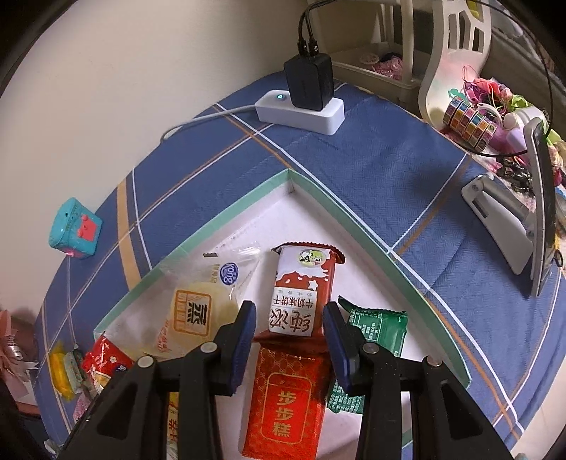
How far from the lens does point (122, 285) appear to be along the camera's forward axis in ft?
0.704

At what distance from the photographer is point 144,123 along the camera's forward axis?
0.899ft

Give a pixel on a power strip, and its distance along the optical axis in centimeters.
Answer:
[301, 110], 22.3 centimeters

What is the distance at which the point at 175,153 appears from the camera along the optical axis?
0.289 meters

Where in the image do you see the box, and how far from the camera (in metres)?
(226,219), 0.186 metres

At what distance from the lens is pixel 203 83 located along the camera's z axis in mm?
287

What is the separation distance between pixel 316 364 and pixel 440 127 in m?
0.334

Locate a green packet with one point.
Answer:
(371,336)

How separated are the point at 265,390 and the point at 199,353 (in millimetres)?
93

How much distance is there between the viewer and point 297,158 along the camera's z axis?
226 mm

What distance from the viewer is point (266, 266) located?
0.183 m

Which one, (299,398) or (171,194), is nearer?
(299,398)

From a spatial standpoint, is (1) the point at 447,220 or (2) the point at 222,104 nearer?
(1) the point at 447,220

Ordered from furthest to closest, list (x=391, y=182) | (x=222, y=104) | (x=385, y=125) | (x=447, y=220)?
(x=222, y=104)
(x=385, y=125)
(x=391, y=182)
(x=447, y=220)

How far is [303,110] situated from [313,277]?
19.9cm

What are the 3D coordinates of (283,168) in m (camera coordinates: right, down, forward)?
(-0.003, -0.086, 0.224)

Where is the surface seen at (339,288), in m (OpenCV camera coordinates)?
(0.041, 0.031, 0.163)

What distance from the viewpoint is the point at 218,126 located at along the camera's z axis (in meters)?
0.289

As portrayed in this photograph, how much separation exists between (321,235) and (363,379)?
0.135m

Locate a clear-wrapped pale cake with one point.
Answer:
(198, 308)

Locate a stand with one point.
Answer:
(541, 212)

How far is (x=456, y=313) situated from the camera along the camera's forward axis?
133 mm
